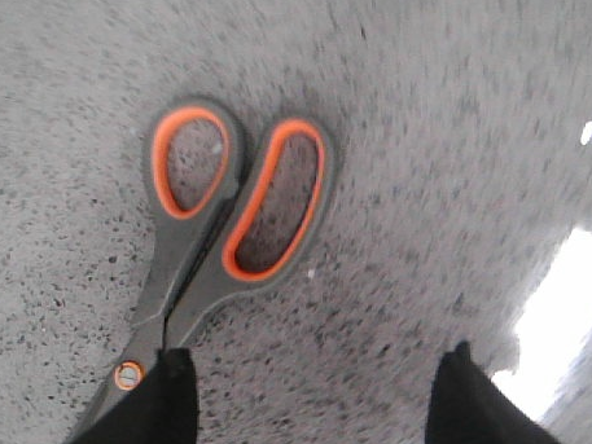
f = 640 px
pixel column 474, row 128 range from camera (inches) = 9
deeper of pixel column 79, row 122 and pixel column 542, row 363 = pixel column 79, row 122
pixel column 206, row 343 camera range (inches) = 10
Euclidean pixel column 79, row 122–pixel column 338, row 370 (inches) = 6
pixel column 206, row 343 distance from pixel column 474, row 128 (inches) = 5
